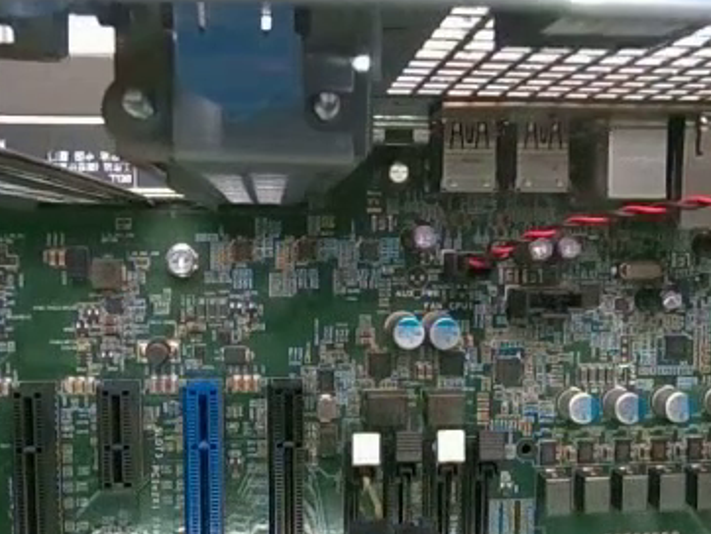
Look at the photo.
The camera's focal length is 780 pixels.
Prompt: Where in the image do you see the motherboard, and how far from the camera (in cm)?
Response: x=313, y=342, 20 centimeters

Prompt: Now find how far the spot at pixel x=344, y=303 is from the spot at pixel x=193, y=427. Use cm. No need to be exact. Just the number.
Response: 5

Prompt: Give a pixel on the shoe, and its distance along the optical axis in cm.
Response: Can't see any shoe

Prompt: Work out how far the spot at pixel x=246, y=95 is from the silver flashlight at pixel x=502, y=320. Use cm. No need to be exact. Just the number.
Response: Not visible

